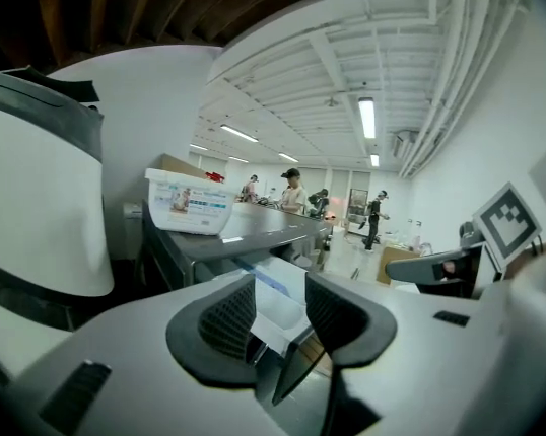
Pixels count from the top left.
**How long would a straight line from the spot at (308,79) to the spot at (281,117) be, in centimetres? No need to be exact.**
Close to 130 cm.

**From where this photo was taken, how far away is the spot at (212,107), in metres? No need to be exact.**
Somewhere near 2.65 m.

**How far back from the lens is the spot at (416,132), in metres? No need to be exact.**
It's 1.90 m away.

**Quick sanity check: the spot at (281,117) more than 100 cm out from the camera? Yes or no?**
Yes

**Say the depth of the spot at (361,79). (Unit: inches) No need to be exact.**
Around 51 in.

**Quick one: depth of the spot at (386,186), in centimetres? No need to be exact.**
About 373 cm from the camera.

